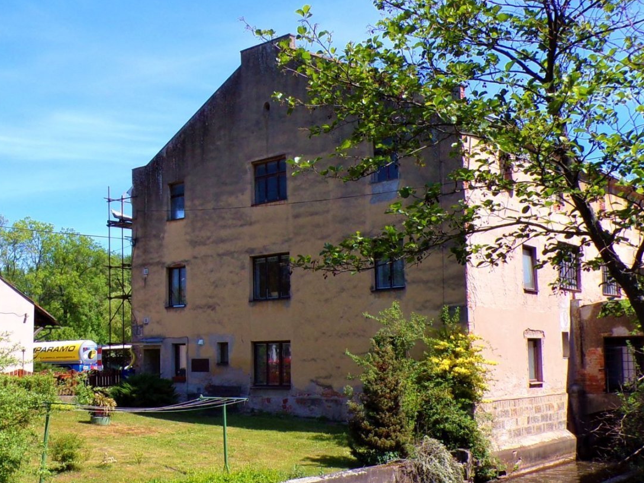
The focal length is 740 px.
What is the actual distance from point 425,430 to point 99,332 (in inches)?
2009

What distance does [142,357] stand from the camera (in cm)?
2663

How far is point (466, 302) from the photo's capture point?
64.5 feet

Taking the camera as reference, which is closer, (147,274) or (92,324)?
(147,274)

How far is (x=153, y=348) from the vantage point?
86.9ft

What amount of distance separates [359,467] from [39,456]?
686cm

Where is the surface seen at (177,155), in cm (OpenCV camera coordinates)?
(-519, -305, 2628)

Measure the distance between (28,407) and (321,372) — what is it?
1411cm

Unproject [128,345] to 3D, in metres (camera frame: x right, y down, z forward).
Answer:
(-11.78, 6.31, 43.82)

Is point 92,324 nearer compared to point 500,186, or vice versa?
point 500,186

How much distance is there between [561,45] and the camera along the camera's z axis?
5002mm

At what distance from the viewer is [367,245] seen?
5.22 metres

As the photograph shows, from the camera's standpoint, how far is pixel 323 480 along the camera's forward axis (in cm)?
1399

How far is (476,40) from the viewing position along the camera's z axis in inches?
203

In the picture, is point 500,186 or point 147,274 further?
point 147,274

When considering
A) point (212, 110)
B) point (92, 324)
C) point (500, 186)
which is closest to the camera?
point (500, 186)

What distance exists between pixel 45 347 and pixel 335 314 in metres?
22.5

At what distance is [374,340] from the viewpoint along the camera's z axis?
17.9m

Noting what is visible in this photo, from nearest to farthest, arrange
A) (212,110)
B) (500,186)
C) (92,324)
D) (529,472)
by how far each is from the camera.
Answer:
1. (500,186)
2. (529,472)
3. (212,110)
4. (92,324)

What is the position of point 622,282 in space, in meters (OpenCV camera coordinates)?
(1.72, 0.24, 4.53)

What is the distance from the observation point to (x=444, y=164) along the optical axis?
19861 millimetres

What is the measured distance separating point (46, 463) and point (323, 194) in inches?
494

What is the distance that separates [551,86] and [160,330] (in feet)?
75.1
